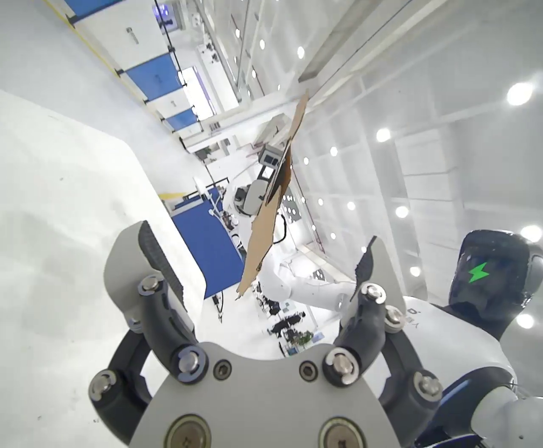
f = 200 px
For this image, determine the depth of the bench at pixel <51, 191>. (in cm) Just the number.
28.8
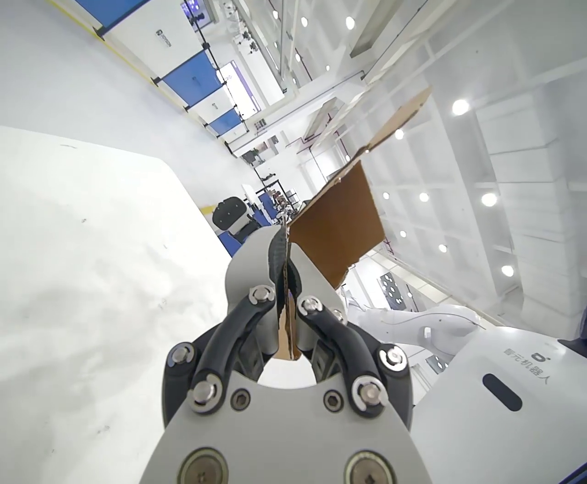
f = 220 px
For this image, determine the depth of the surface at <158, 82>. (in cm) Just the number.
354.0
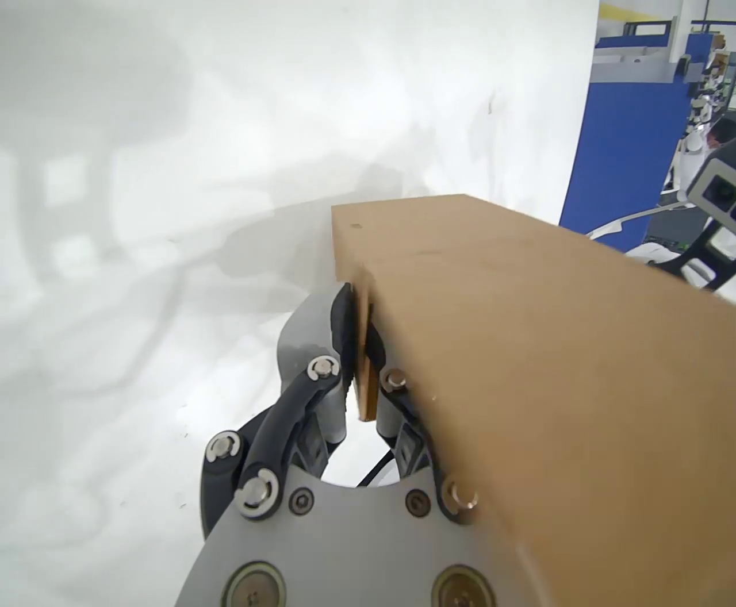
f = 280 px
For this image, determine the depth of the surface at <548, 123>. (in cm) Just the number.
32.3
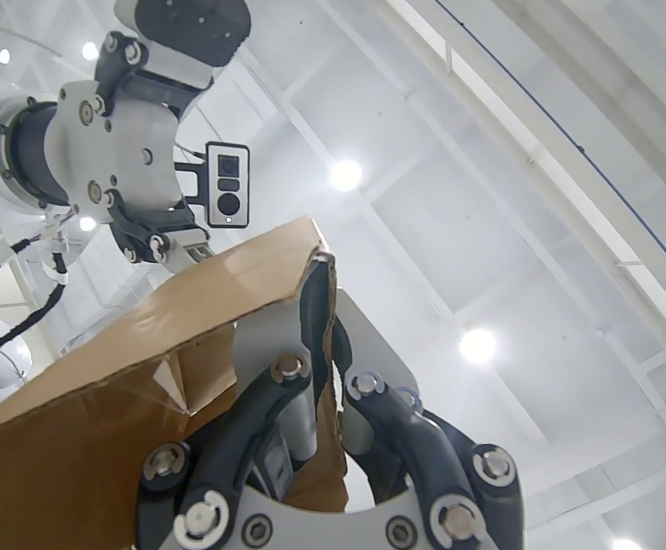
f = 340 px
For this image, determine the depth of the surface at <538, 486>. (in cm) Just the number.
703.9
